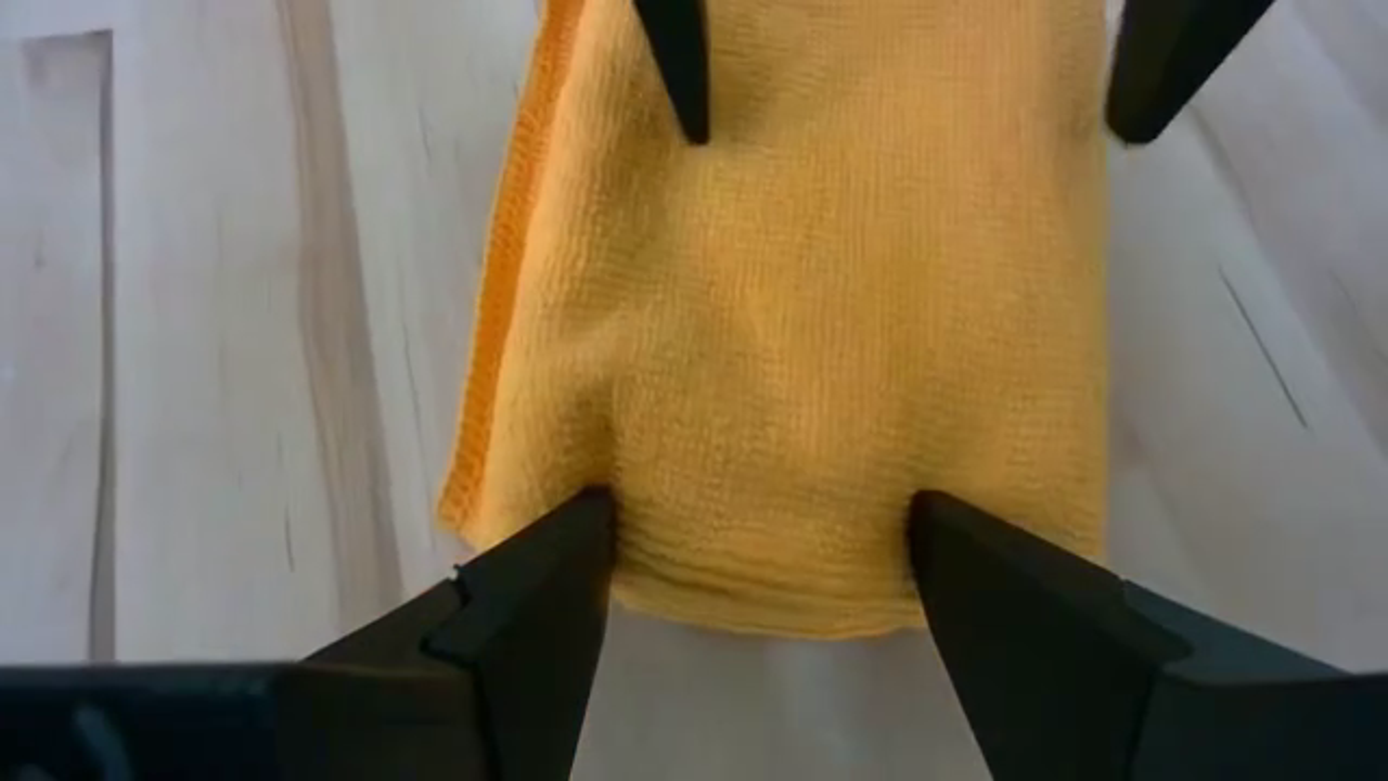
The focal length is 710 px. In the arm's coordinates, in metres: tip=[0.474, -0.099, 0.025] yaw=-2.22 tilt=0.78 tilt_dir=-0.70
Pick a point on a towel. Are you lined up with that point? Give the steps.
Towel: at (788, 339)
Where the gripper would land if lowered vertically: (765, 520)
Error right in the picture ≈ 0.003 m
Error up in the picture ≈ 0.025 m
Picture right, in the arm's axes = (cos(yaw), sin(yaw)) = (cos(-2.22), sin(-2.22)) = (-0.605, -0.797)
Picture up, in the arm's axes = (-sin(yaw), cos(yaw)) = (0.797, -0.605)
Move = error right * picture right + error up * picture up = 0.003 * (-0.605, -0.797) + 0.025 * (0.797, -0.605) = (0.018, -0.018) m
New position = tip + move = (0.474, -0.099) + (0.018, -0.018) = (0.492, -0.117) m
Distance to move = sqrt(0.018^2 + (-0.018)^2) = 0.025 m
Lined up (within 0.02 m)? 0.025 >= 0.02, so no
